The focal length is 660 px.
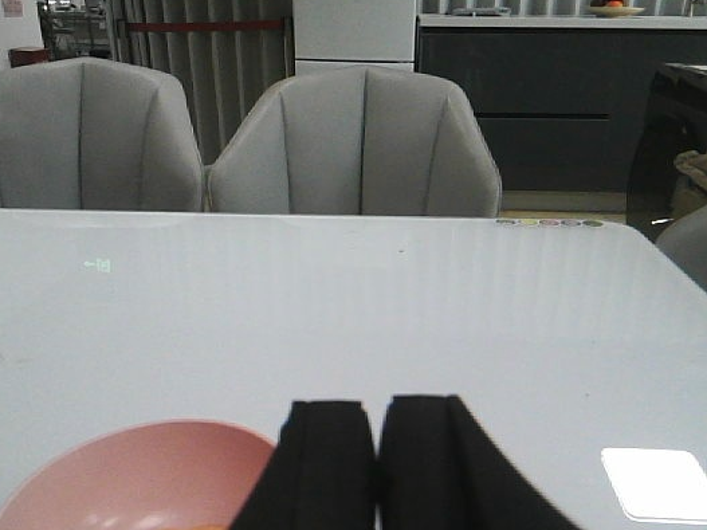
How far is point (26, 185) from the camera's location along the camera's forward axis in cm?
116.9

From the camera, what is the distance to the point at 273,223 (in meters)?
0.856

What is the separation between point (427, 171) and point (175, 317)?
0.626 m

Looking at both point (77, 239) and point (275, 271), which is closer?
point (275, 271)

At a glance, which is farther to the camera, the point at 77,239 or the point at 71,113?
the point at 71,113

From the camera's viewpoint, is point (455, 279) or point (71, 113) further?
point (71, 113)

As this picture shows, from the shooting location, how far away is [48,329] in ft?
1.913

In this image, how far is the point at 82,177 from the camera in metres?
1.195

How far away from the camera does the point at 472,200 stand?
104.9 cm

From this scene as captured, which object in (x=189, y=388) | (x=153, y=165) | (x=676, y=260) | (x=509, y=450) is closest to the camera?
(x=509, y=450)

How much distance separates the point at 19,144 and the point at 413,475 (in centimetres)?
123.7

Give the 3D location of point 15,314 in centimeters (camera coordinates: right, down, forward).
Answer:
(-30.8, 4.5, 61.1)

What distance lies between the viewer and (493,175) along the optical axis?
1032 mm

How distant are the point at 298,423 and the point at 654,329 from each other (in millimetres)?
559

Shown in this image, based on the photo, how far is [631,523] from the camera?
14.59 inches

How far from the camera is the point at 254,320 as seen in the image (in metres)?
0.601

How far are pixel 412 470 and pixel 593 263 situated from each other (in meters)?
0.690

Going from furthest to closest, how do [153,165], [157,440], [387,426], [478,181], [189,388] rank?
[153,165]
[478,181]
[189,388]
[157,440]
[387,426]

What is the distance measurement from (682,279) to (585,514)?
1.327 feet

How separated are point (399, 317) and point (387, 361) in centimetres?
8.2

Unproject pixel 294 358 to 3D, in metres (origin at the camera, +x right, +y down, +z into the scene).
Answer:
(-0.048, 0.077, 0.538)

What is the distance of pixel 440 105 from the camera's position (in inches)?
44.03

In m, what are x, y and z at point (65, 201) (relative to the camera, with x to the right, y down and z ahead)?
(-0.515, -0.112, 1.193)
